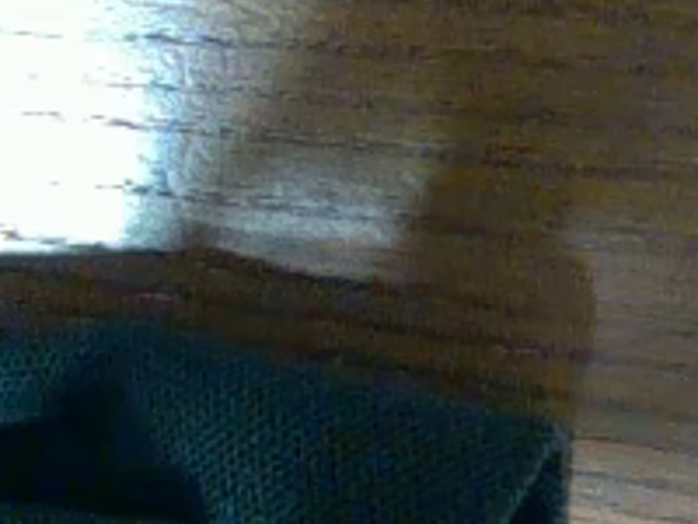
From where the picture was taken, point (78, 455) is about 102 mm away.
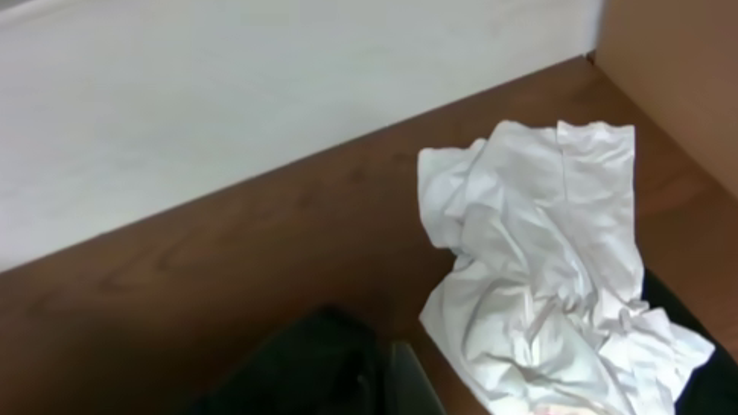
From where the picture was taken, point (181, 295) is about 729 mm away.
